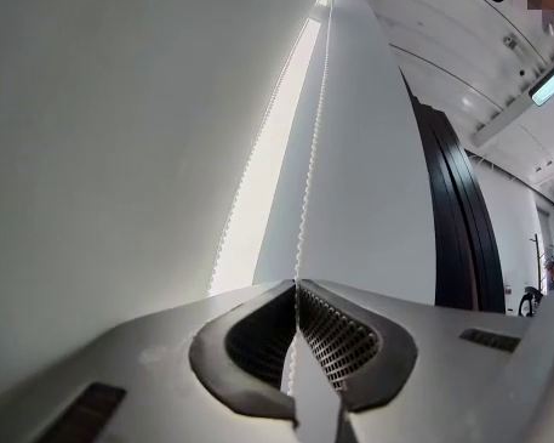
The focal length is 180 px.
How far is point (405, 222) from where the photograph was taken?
158 millimetres

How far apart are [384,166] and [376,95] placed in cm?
12.9

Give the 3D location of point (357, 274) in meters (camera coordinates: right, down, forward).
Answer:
(0.066, 0.047, 0.146)

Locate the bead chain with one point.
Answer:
(314, 123)

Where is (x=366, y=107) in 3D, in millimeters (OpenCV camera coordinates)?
(118, -148, 194)

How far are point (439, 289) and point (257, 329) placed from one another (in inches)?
16.75

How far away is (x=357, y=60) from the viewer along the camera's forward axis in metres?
0.224

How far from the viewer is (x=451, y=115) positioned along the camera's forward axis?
1258 millimetres

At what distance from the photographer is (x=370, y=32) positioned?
270 mm

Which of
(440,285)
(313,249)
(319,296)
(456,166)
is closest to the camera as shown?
(319,296)

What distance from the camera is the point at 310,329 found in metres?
0.099

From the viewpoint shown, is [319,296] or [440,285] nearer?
[319,296]

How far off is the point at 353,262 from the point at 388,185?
0.296ft

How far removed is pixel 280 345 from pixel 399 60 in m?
2.020

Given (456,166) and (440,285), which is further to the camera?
(456,166)

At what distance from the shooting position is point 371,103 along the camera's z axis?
7.74 inches

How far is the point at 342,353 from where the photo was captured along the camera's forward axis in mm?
76

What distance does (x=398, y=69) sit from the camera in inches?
9.01
